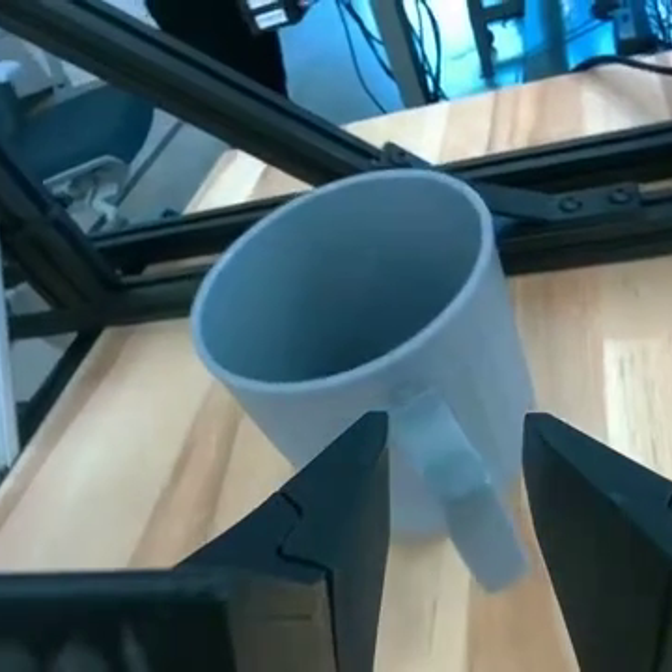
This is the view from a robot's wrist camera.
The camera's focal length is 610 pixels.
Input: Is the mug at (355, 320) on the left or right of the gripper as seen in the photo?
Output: left
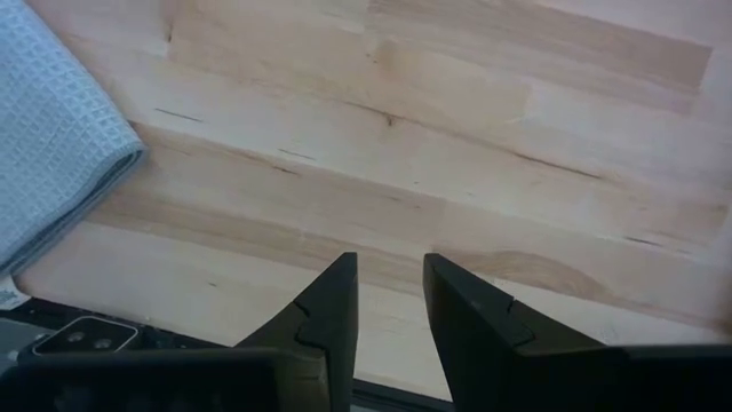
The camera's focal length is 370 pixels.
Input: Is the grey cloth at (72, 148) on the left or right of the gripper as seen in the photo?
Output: left
